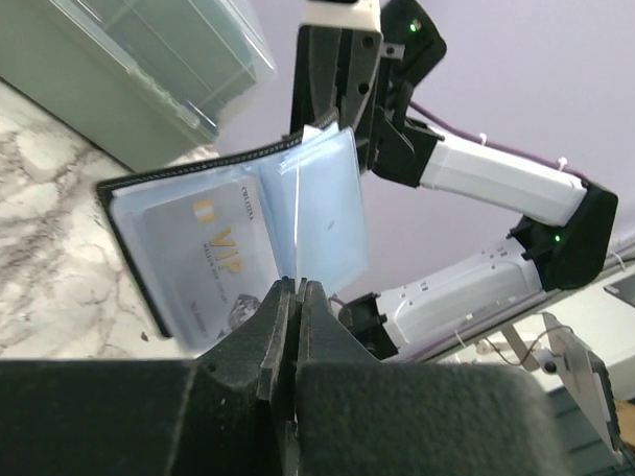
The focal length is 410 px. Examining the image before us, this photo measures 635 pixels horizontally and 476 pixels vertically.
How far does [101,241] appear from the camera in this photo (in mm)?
390

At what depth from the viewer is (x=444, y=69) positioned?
2.273 feet

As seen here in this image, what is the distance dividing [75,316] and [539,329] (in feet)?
2.949

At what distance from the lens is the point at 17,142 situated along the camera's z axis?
36.5 cm

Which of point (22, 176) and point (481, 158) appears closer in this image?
point (22, 176)

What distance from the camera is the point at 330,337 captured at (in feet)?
0.299

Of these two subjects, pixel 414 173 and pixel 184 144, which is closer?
pixel 414 173

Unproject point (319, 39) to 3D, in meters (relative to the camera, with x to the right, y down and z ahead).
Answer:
(0.001, -0.137, 0.281)

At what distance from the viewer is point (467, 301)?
49.8 cm

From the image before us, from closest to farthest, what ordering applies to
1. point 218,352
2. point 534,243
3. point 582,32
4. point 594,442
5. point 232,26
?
point 218,352 → point 232,26 → point 534,243 → point 582,32 → point 594,442

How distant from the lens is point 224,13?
1.276 ft

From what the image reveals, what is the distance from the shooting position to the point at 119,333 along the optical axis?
35.1 centimetres

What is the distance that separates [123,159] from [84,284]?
0.611ft

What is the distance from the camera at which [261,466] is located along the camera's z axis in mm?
68

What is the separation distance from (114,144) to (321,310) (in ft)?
1.419

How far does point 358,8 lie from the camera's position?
0.285 meters

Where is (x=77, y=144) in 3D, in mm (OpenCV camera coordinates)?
(-257, -100, 435)

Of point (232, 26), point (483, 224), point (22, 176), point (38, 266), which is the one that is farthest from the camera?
point (483, 224)

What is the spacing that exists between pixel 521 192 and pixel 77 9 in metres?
0.452

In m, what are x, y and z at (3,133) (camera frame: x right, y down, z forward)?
(-0.277, -0.093, 0.358)

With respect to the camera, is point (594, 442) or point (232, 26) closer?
point (232, 26)

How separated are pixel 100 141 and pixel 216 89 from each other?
0.471 ft

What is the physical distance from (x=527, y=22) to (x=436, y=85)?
169 mm
